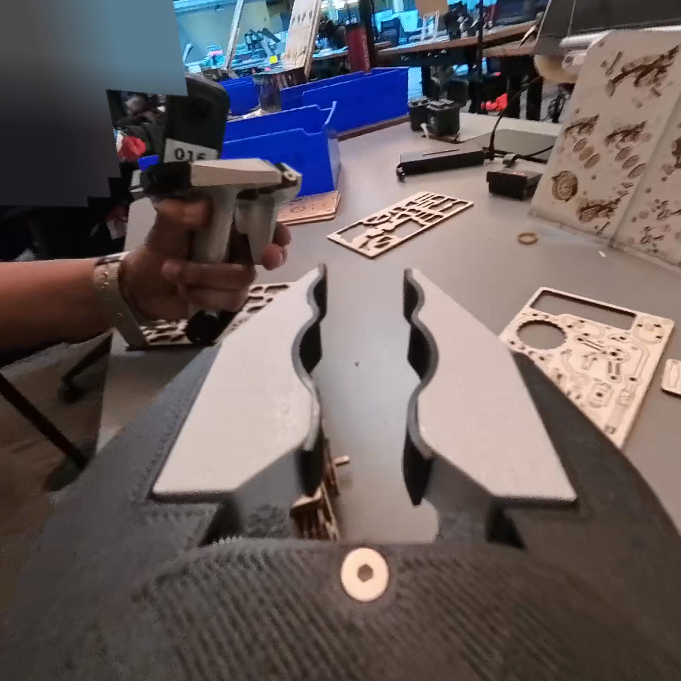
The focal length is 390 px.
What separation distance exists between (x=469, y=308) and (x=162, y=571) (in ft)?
0.955

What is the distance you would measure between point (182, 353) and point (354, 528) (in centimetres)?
22.0

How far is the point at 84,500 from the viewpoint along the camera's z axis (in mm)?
68

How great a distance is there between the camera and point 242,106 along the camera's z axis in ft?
4.952

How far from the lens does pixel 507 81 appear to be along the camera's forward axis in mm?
2058

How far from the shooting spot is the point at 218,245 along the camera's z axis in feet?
0.768

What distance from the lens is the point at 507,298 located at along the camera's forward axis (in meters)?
0.309

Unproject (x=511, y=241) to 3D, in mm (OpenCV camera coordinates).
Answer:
(175, -103, 377)

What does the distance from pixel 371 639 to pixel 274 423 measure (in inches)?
1.52

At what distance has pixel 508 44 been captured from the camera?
1891 mm

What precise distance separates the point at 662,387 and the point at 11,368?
223.8 centimetres

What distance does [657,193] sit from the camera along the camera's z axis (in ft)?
0.956

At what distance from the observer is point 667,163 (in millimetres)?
281

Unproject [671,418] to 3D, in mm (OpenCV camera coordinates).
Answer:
(179, 41, 203)

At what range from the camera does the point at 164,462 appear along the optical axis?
7.2cm

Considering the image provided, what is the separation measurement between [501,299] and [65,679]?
0.318 metres

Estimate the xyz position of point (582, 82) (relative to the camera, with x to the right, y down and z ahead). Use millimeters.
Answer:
(215, -230, 311)

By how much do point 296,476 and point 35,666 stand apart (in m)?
0.038
